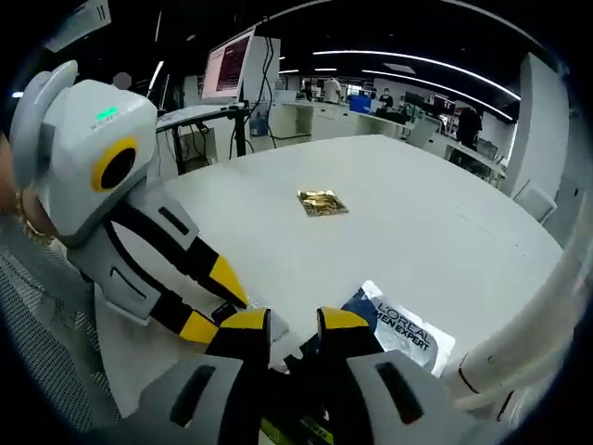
| pixel (232, 167) depth estimate | 42.6 cm |
| pixel (421, 356) depth estimate | 11.0 cm |
| pixel (290, 328) depth estimate | 14.6 cm |
| pixel (398, 91) depth estimate | 397.0 cm |
| pixel (436, 199) depth estimate | 34.7 cm |
| pixel (435, 157) depth estimate | 70.8 cm |
| viewer distance to pixel (154, 197) | 11.0 cm |
| distance from pixel (398, 91) to pixel (421, 356) | 610.0 cm |
